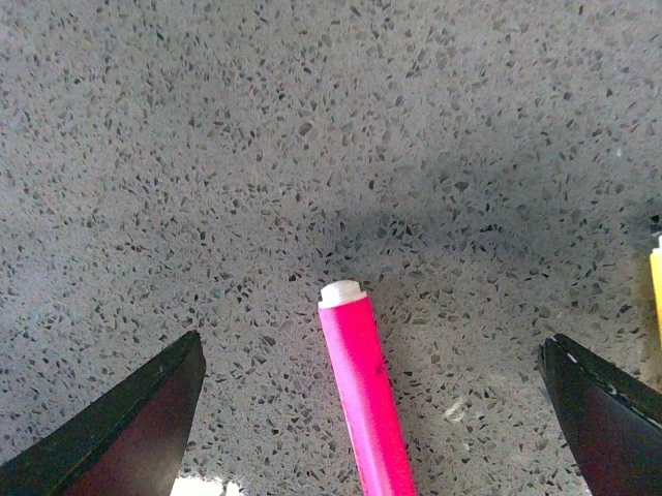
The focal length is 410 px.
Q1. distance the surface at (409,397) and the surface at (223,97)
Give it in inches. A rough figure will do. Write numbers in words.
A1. Five inches

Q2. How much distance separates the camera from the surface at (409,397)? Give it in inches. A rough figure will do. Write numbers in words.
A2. Five inches

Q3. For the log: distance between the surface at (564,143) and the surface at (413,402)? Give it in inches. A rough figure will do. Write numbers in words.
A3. Three inches

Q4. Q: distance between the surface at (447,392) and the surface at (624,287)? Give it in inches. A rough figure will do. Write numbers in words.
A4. Two inches

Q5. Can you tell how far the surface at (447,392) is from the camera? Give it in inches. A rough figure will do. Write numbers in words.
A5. Five inches

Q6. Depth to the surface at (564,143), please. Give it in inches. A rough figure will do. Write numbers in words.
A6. Five inches

